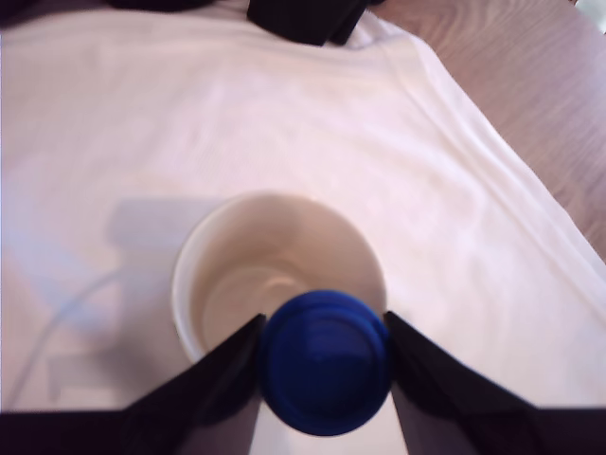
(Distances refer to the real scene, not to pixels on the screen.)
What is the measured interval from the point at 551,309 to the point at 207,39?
13.36 inches

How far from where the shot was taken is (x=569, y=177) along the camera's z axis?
0.394 m

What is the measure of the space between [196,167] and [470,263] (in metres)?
0.213

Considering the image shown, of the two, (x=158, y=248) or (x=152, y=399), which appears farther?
(x=158, y=248)

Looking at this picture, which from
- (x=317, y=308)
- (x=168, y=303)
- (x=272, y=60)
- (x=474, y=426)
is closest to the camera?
(x=474, y=426)

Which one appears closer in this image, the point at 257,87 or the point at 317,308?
the point at 317,308

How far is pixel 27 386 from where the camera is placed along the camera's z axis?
8.72 inches

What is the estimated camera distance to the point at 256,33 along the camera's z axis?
0.365 metres

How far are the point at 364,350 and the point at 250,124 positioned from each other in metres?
0.256

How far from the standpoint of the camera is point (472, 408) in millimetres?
78

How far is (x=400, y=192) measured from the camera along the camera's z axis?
33.6 centimetres

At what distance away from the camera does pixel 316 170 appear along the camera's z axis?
325mm

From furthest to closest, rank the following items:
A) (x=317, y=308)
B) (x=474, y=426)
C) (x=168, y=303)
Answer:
(x=168, y=303) > (x=317, y=308) > (x=474, y=426)

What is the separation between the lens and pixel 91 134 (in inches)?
11.44

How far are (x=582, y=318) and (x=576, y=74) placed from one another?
0.927 feet

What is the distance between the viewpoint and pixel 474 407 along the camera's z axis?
0.078 meters

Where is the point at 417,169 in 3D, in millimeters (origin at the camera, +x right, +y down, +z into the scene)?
(90, -46, 350)

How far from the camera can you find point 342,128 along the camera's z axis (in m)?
0.348

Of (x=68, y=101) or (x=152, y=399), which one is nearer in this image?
(x=152, y=399)

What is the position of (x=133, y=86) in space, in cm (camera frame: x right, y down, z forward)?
(-12.6, -10.1, 31.4)

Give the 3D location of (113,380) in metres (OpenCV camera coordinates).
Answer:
(-0.104, 0.083, 0.232)

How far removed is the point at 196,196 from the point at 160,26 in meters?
0.152

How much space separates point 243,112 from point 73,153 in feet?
0.398
